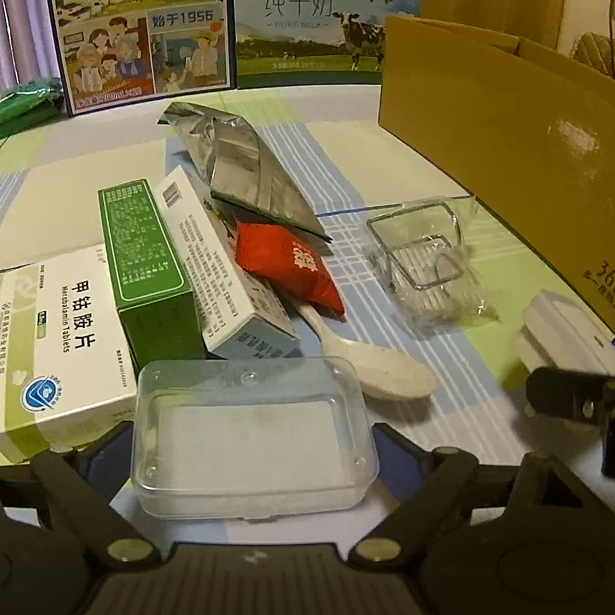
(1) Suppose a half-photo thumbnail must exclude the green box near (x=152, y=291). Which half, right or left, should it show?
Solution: right
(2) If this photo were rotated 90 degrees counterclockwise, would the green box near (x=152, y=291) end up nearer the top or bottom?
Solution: bottom
